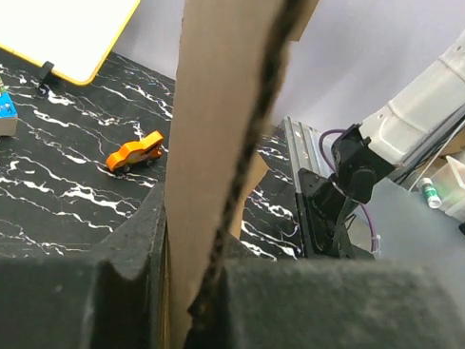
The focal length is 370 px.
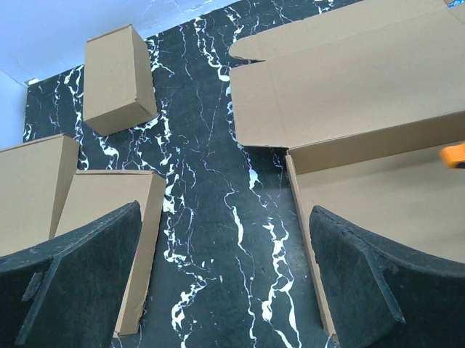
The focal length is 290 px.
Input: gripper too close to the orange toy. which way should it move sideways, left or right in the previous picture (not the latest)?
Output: right
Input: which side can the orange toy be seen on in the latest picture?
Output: right
